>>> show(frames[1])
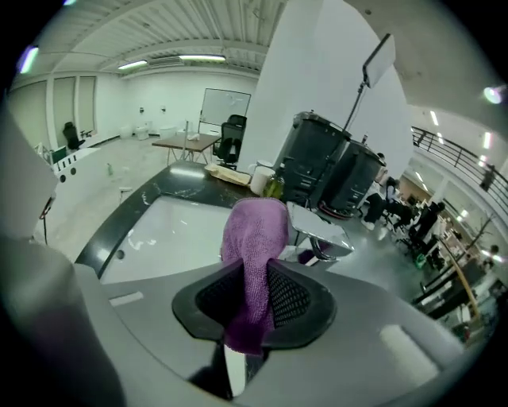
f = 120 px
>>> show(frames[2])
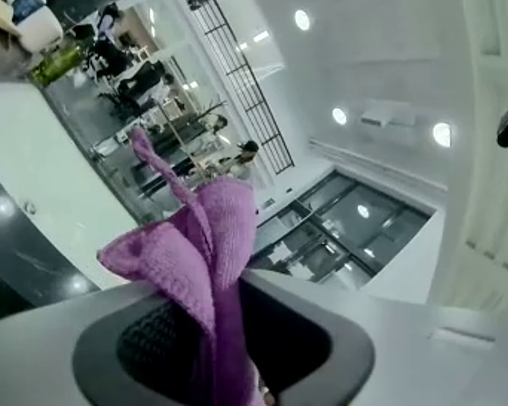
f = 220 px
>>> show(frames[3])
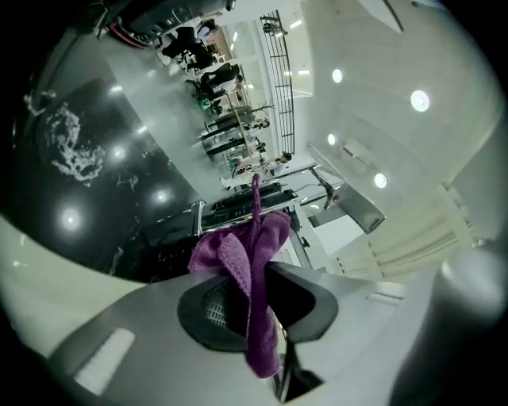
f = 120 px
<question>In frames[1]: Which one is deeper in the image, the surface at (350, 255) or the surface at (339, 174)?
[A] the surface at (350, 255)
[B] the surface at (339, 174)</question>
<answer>[B]</answer>
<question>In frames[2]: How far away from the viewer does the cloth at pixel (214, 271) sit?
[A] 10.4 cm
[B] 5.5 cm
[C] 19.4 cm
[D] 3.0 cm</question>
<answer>[A]</answer>
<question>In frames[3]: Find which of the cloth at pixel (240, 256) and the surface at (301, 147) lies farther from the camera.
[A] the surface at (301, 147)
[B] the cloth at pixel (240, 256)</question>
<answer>[A]</answer>
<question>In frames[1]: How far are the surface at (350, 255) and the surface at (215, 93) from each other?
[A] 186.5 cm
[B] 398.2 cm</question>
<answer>[B]</answer>
